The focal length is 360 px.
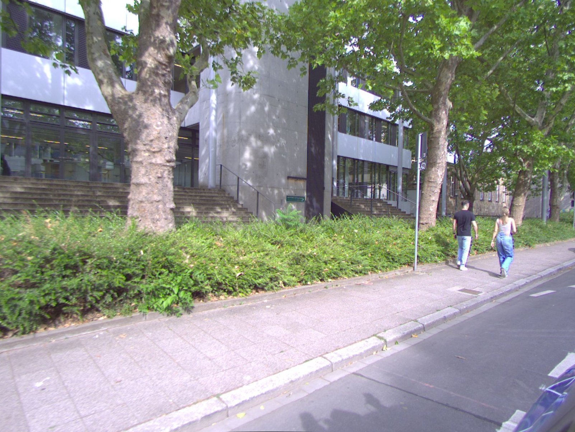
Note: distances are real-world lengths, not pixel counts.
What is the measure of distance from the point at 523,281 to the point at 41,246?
9.07m

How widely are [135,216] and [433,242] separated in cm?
814

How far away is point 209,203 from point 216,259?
7.64 meters

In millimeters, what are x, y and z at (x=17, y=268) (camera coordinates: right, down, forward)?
(-2820, 522, 3604)

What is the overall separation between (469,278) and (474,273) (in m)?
0.91

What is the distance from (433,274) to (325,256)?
3041 mm

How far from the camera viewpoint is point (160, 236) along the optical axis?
186 inches

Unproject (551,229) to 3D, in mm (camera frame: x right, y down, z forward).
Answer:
(13796, 684, 19372)

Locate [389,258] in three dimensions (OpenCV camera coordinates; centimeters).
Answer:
(237, 95, 844)

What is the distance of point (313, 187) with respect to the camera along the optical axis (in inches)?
715

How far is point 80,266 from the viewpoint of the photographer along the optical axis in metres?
3.83

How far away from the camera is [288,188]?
55.6 ft

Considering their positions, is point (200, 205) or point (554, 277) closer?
point (554, 277)

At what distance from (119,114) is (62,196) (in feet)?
22.4

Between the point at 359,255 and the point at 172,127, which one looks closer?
the point at 172,127

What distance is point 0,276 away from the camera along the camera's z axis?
350 centimetres

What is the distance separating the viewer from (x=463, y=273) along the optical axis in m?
8.66

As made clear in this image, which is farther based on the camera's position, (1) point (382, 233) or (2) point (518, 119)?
(2) point (518, 119)

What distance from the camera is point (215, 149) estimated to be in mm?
15224

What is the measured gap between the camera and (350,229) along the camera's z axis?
9.34m

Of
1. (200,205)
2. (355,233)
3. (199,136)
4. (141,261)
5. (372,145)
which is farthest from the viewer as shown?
(372,145)

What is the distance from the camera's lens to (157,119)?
4.94m

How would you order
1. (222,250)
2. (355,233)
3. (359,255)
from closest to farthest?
(222,250) < (359,255) < (355,233)
